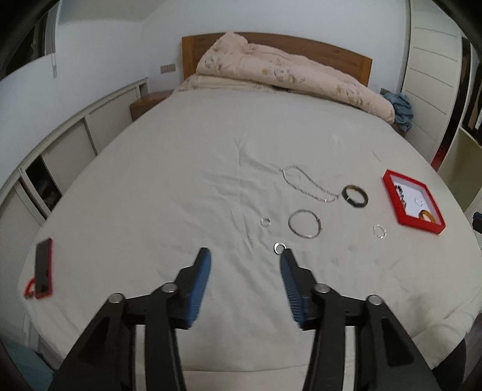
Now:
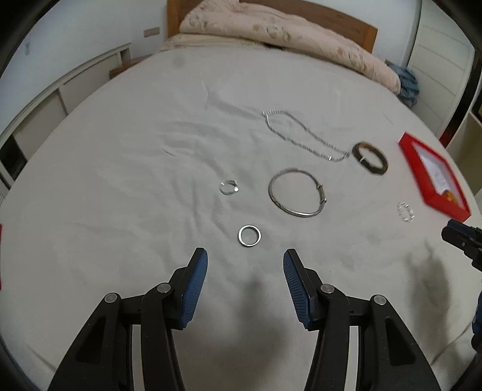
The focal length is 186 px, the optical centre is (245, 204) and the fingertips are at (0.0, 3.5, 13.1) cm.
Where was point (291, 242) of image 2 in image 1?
[302, 252]
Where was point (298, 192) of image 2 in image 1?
[305, 224]
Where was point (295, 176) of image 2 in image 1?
[303, 214]
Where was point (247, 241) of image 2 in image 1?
[279, 251]
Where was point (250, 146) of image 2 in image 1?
[275, 195]
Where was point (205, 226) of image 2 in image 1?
[256, 244]
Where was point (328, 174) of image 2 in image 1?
[324, 212]
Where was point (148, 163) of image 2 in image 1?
[210, 205]
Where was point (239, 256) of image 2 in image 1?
[275, 261]
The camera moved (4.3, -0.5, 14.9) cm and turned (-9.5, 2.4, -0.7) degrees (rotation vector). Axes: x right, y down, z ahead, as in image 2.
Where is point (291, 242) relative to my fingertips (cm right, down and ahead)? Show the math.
Match in image 1: (302, 252)
Lens distortion: too large to triangulate
Estimated depth ≈ 17.3 cm
Right of the camera ≈ 4.5 cm
Down from the camera ≈ 3.6 cm
From the fingertips = (right, down, depth) - fingertips = (4.5, 3.6, 17.3) - (0.0, 3.5, 13.1) = (4.5, 0.1, 4.2) cm
Between the fingers? no
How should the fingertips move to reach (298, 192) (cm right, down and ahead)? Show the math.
Match in image 1: (305, 224)
Lens distortion: small
Without the rotation = (305, 224) rotated by (9.5, -2.4, 0.7) degrees = (296, 194)
Parallax in x = 296 - 298 = -2 px, too small to triangulate
Estimated depth ≈ 20.8 cm
Right of the camera ≈ 6.1 cm
Down from the camera ≈ -1.4 cm
From the fingertips = (right, down, depth) - fingertips = (6.1, -1.4, 20.8) - (0.0, 3.5, 13.1) = (6.1, -4.9, 7.7) cm
Between the fingers? no
